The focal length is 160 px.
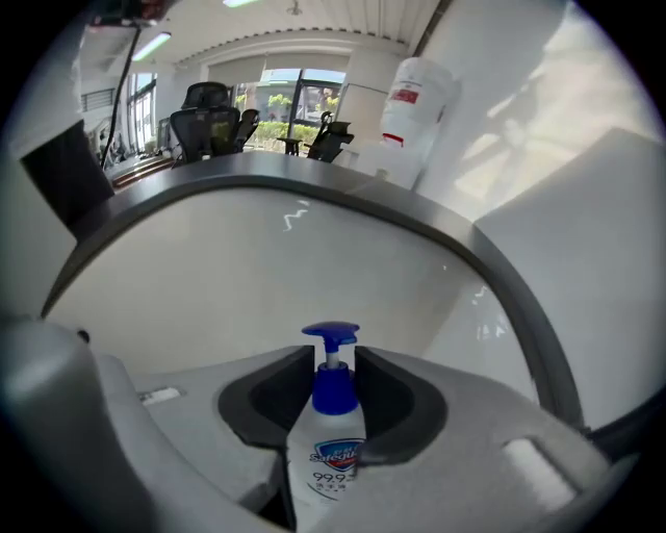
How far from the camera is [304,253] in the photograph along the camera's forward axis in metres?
0.144

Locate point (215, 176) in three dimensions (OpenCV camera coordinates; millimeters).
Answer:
(-115, -88, 118)

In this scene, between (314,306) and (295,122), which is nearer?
(314,306)

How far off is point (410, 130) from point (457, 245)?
701mm

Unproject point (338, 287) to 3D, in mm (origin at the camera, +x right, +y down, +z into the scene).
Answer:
(4, 20, 148)

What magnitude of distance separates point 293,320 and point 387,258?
10.9cm

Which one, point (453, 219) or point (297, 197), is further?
point (453, 219)

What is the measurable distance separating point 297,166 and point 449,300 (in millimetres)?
250

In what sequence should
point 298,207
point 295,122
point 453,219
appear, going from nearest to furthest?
point 298,207
point 453,219
point 295,122

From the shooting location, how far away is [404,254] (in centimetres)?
14.6

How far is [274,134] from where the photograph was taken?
2.548 meters

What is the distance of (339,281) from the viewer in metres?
0.148

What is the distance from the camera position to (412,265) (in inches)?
5.77

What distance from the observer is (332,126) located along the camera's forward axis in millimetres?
1416

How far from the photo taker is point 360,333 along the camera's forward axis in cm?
14.5

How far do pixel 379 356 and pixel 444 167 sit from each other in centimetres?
62.5

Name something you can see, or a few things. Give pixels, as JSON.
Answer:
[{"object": "pump bottle", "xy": [329, 443]}]

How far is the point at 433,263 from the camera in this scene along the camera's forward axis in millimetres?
144
